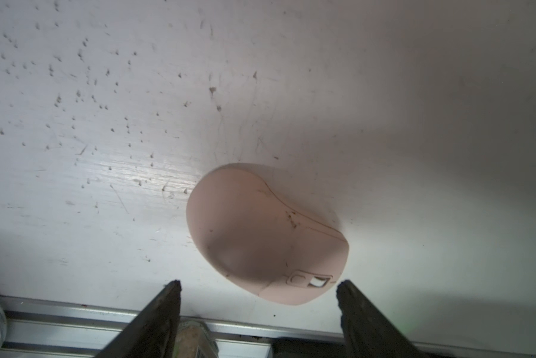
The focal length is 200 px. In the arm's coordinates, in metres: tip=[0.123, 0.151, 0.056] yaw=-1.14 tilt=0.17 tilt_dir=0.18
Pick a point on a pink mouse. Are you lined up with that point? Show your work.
Pink mouse: pixel (296, 270)
Where the gripper would land: (258, 231)
Offset right in the image ≈ 0.021 m
Offset up in the image ≈ -0.006 m
Image right, in the arm's axes = (cos(yaw), sin(yaw)) = (cos(-1.14), sin(-1.14)) = (0.418, -0.909)
Image up, in the arm's axes = (-sin(yaw), cos(yaw)) = (0.909, 0.418)
Move = offset right * image right + offset up * image up = 0.021 * (0.418, -0.909) + (-0.006) * (0.909, 0.418) = (0.003, -0.022) m
Target = tip + move = (0.123, 0.151) + (0.003, -0.022) = (0.126, 0.129) m
Distance to move = sqrt(0.003^2 + (-0.022)^2) = 0.022 m
Lined up (within 0.02 m)? 0.022 >= 0.02, so no
